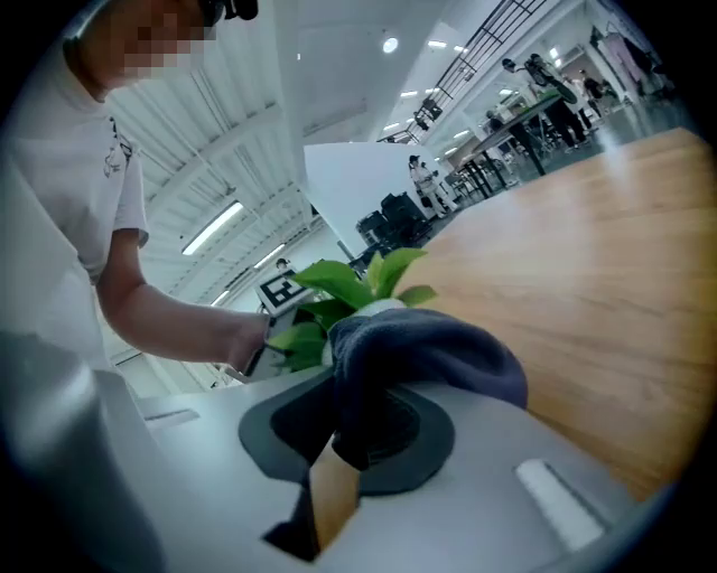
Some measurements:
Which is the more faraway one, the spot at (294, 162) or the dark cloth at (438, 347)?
The spot at (294, 162).
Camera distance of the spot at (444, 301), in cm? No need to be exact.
29 cm.
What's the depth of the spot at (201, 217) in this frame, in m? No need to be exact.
2.11 m.
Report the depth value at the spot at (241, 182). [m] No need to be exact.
2.21 m.
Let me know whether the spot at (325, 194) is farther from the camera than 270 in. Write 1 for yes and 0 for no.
0
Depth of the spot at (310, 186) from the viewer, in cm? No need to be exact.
329 cm.
